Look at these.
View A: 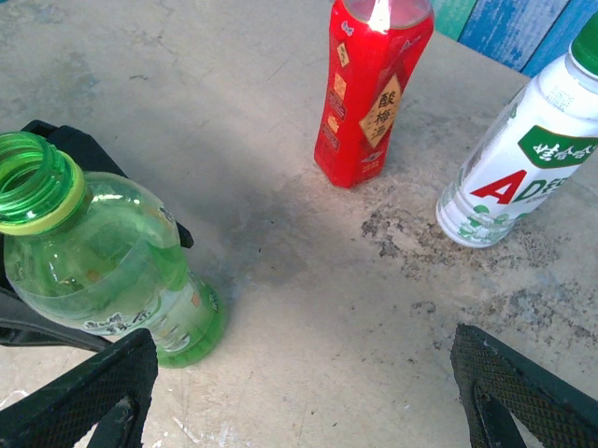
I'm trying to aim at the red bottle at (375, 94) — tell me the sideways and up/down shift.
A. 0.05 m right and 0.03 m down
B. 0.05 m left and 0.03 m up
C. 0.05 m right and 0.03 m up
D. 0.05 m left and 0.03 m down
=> C
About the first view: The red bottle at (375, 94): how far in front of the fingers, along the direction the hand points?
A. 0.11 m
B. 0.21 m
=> B
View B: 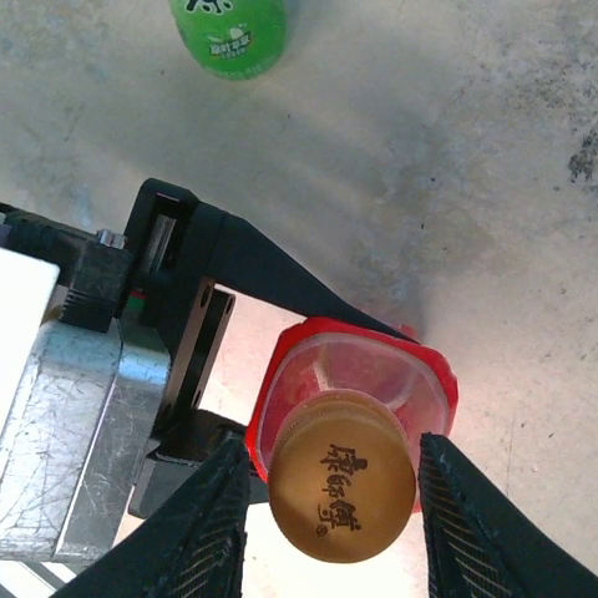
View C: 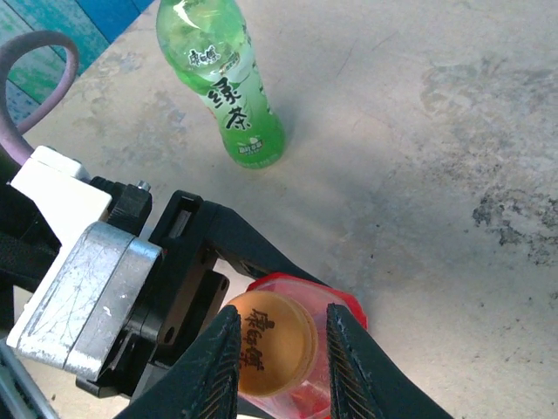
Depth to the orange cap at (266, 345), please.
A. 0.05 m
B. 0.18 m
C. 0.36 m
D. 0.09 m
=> D
